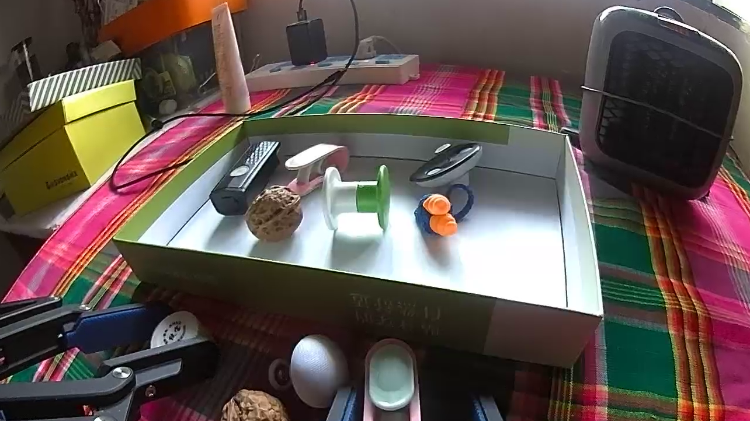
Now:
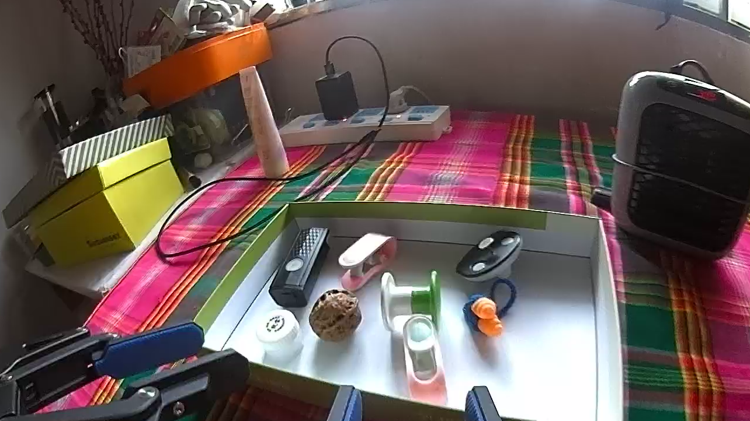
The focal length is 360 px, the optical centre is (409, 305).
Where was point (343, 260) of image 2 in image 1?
[289, 164]
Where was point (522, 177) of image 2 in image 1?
[487, 114]
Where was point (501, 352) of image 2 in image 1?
[455, 253]
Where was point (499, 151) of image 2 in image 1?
[465, 94]
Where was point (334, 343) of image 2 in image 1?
[273, 243]
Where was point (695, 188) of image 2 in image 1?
[668, 118]
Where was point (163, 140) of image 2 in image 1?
[130, 81]
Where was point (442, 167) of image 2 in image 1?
[405, 103]
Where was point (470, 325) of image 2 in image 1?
[421, 227]
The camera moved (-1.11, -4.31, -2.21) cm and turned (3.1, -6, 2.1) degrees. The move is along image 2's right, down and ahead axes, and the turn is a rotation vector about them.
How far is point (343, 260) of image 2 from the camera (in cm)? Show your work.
Same point in image 1: (289, 164)
Lens distortion: too large to triangulate
Estimated depth ~ 22.8 cm
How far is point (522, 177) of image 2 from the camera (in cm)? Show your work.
Same point in image 1: (487, 114)
Lens distortion: too large to triangulate
Estimated depth ~ 32.3 cm
